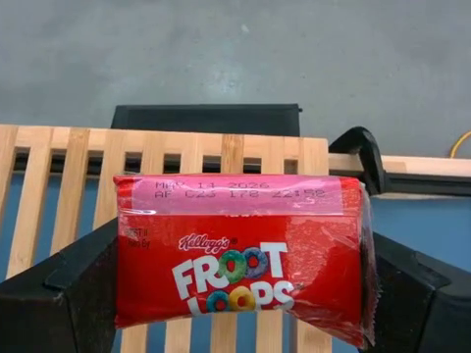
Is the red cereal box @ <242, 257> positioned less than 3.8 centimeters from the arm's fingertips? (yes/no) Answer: yes
